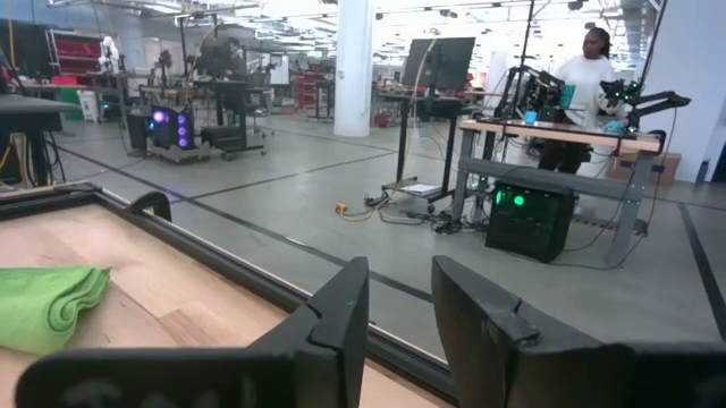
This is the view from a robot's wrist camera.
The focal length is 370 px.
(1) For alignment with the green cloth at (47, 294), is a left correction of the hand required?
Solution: Yes
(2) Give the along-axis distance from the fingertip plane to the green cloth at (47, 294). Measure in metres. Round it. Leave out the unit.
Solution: 0.20
